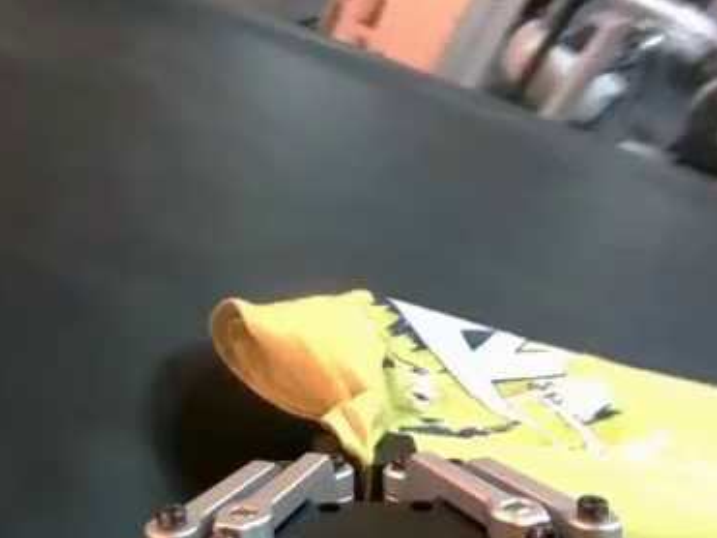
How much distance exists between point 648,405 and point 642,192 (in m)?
0.300

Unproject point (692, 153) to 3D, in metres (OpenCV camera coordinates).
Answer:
(1.193, -0.408, 2.314)

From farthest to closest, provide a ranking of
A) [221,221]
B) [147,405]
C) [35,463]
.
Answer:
[221,221] → [147,405] → [35,463]

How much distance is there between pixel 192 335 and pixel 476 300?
178 mm

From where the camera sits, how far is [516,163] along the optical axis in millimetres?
532

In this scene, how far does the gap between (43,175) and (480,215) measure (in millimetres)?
280

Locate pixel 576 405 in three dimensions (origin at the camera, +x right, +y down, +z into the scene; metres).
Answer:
(0.115, 0.072, 0.337)

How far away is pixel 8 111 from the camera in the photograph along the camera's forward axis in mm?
321

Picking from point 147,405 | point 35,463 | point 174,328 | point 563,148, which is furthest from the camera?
point 563,148

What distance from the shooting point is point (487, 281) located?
0.397 m

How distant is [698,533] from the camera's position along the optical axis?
274 millimetres

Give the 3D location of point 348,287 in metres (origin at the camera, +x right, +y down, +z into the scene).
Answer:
(-0.006, 0.010, 0.339)

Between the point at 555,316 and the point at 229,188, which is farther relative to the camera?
the point at 555,316

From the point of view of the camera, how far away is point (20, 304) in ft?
0.807

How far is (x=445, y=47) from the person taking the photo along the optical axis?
124.2 cm

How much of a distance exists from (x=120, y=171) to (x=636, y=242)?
0.404m

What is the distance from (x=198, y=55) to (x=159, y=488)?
31.7 centimetres

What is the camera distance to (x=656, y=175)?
64.9cm

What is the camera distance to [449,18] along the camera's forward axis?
123.5 cm

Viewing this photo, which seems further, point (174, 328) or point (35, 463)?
point (174, 328)

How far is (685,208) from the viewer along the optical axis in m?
0.621

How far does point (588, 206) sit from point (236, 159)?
306 millimetres

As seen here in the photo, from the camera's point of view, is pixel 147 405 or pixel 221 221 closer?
pixel 147 405
